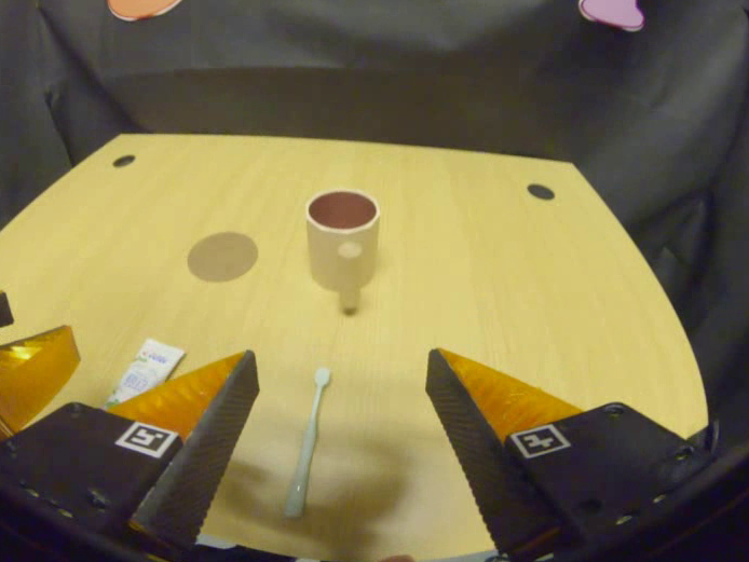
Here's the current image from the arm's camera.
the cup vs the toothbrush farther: the cup
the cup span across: 2.5 in
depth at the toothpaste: 11.1 in
